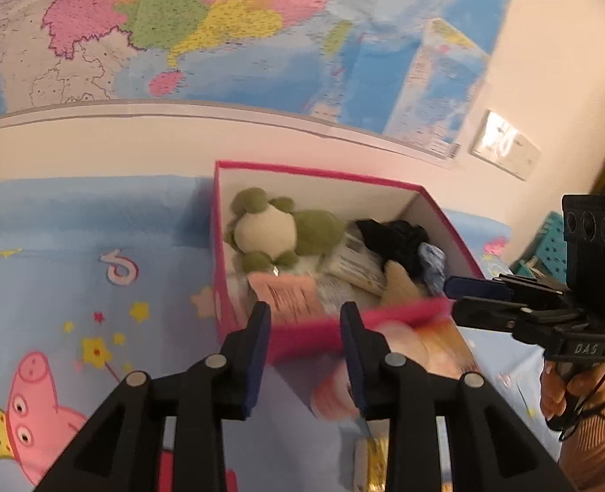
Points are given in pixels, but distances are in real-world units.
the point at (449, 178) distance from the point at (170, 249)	445 mm
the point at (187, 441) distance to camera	47 mm
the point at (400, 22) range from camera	214 mm
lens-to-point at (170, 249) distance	291 mm
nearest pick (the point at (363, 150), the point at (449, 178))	The point at (363, 150)
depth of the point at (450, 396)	62 mm
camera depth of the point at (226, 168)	256 mm
